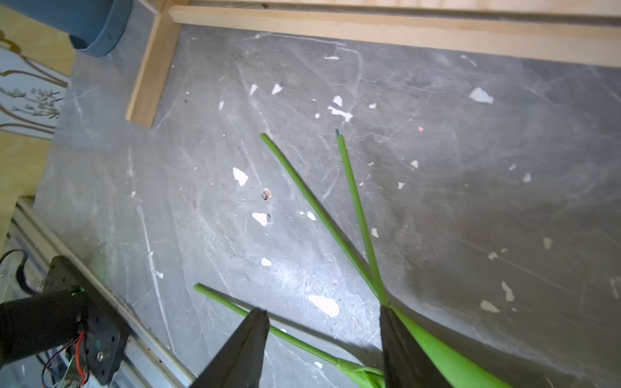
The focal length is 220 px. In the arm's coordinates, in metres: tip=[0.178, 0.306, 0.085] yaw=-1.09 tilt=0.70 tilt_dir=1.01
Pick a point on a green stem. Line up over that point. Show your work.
Green stem: at (365, 233)
Where the gripper would land: (359, 279)
Gap right in the picture ≈ 0.006 m
Gap up in the picture ≈ 0.033 m
Picture right, in the arm's axes = (cos(yaw), sin(yaw)) = (cos(-1.09), sin(-1.09)) = (0.462, -0.887)
Picture up, in the arm's axes = (-sin(yaw), cos(yaw)) = (0.887, 0.462)
Move = gap right × picture right + gap up × picture up = 0.006 × (0.462, -0.887) + 0.033 × (0.887, 0.462) = (0.032, 0.010) m
Goal = tip + move = (0.178, 0.306) + (0.032, 0.010) = (0.210, 0.316) m
Distance to move = √(0.032² + 0.010²) = 0.034 m
Lined up to begin with (within 0.02 m)? 0.034 ≥ 0.02, so no
